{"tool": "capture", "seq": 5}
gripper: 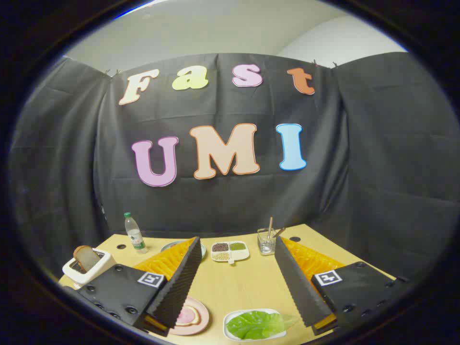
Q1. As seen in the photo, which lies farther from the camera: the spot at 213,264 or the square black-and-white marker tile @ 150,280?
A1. The spot at 213,264 is further.

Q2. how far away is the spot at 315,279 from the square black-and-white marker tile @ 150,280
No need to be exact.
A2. My estimate is 9 cm.

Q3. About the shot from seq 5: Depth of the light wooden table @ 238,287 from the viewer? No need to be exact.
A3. It's 36 cm away.

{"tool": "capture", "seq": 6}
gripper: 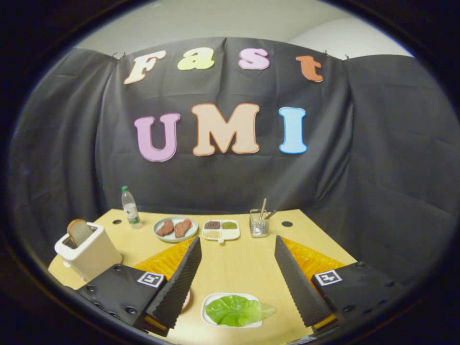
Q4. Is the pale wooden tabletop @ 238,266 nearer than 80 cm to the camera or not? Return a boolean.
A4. True

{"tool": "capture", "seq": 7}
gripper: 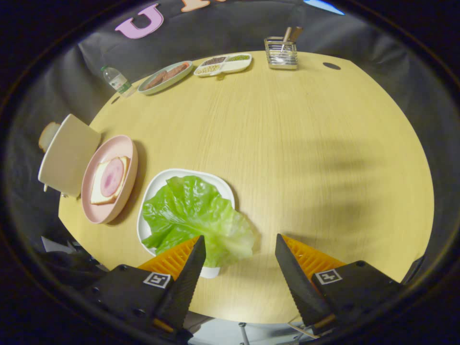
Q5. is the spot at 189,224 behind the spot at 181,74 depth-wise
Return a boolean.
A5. False

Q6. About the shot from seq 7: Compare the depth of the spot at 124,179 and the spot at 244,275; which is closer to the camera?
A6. Looks like the spot at 244,275.

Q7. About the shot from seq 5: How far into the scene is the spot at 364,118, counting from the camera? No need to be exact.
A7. It's roughly 65 cm from the lens.

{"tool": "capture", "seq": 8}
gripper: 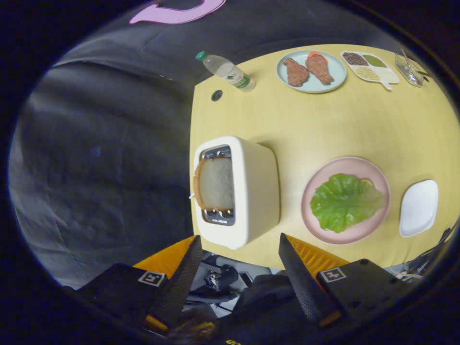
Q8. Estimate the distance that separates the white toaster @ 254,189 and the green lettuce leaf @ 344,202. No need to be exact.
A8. The distance is about 20 cm.

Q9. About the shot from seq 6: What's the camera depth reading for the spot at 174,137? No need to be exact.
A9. That's 81 cm.

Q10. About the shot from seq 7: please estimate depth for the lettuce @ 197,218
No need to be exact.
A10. About 18 cm from the camera.

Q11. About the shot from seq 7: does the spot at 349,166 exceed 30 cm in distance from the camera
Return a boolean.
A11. False

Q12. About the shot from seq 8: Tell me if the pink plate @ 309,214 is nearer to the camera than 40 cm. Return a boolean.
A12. True

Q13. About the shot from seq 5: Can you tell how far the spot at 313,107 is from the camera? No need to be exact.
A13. Roughly 84 cm from the viewpoint.

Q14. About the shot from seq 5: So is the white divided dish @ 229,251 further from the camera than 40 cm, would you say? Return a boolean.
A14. True

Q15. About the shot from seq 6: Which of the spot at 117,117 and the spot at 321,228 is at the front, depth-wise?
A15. That would be the spot at 117,117.

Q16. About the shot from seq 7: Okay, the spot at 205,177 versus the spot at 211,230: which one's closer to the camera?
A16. the spot at 211,230

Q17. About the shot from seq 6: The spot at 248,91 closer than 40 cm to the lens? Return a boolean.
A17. False

